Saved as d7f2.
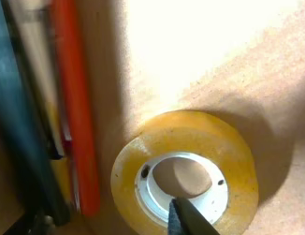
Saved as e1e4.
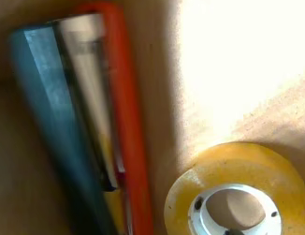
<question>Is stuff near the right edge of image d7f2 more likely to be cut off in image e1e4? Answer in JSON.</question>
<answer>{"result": "yes"}</answer>
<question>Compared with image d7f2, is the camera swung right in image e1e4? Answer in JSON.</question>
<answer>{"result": "no"}</answer>
